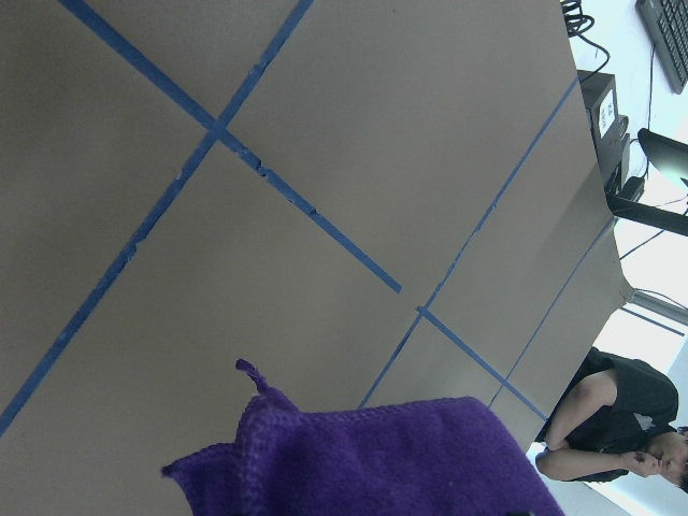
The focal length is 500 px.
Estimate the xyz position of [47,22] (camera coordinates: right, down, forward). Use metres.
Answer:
(-0.168, -0.135, 0.281)

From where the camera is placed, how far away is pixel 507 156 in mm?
670

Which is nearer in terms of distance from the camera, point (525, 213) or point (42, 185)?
point (42, 185)

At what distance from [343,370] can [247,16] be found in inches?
15.71

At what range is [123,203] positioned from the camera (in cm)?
35.0

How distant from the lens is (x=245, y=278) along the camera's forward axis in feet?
1.47

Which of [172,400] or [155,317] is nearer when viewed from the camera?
[155,317]

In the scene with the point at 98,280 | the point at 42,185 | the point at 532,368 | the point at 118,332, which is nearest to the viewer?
the point at 42,185

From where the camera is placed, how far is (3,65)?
27.6cm

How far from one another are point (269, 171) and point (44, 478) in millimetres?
301

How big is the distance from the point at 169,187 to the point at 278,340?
0.20m

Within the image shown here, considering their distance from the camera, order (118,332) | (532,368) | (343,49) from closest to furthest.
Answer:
(118,332)
(343,49)
(532,368)

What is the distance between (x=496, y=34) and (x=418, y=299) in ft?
1.07

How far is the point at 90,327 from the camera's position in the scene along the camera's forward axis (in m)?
0.37

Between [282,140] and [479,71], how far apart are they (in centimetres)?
27.2

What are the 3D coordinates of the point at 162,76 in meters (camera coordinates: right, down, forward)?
(-0.122, -0.124, 0.335)

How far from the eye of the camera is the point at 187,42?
13.28 inches

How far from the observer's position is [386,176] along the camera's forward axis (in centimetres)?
52.2

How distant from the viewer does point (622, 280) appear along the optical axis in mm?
1272

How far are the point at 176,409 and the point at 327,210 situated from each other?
230 mm

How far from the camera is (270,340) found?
49.9 cm

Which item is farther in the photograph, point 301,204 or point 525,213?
point 525,213

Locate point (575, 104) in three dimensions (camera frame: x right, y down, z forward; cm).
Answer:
(34.4, -23.3, 74.4)
